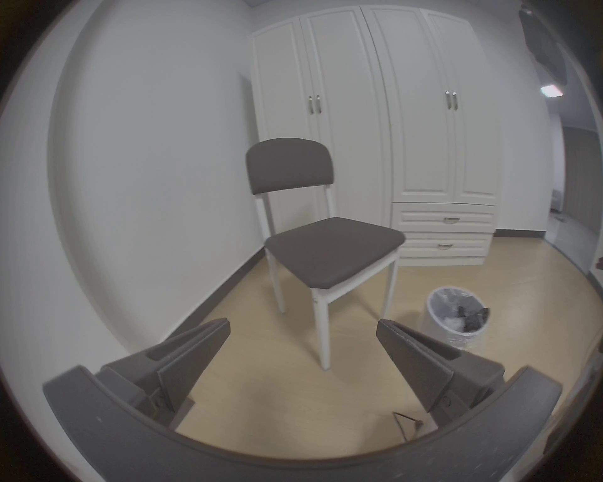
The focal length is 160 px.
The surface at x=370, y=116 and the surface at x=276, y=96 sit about 0.579m from each other.
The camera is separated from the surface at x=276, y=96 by 0.788m.
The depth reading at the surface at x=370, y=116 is 0.706m.
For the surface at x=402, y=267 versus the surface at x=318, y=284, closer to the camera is the surface at x=318, y=284.
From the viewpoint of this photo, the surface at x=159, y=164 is 0.550m away.
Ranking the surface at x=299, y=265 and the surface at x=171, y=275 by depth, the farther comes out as the surface at x=171, y=275.
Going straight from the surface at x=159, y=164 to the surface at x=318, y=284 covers 0.846m.
